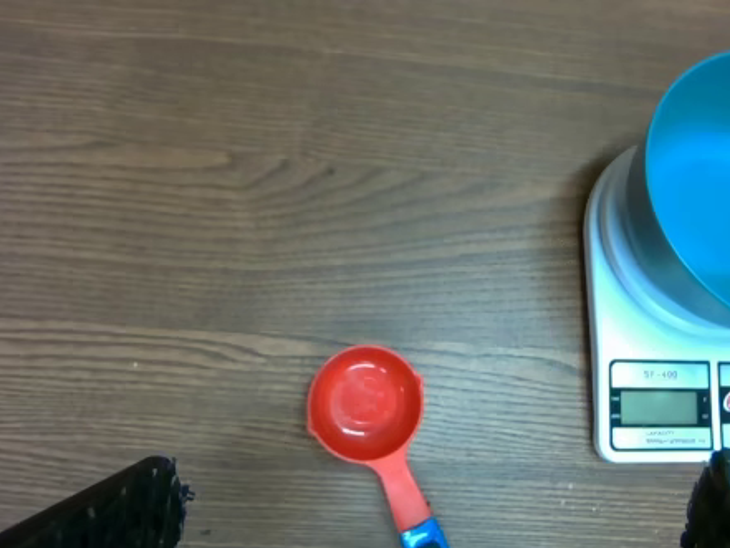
If the scale seen at <705, 388> were knocked straight sideways toward the closer of the photo's left and right edges, which edge would it head for, left or right?
=> right
Counting everything to the gripper's right as seen by the camera, is the scoop seen at <365, 396> one of the things counted?
=> no
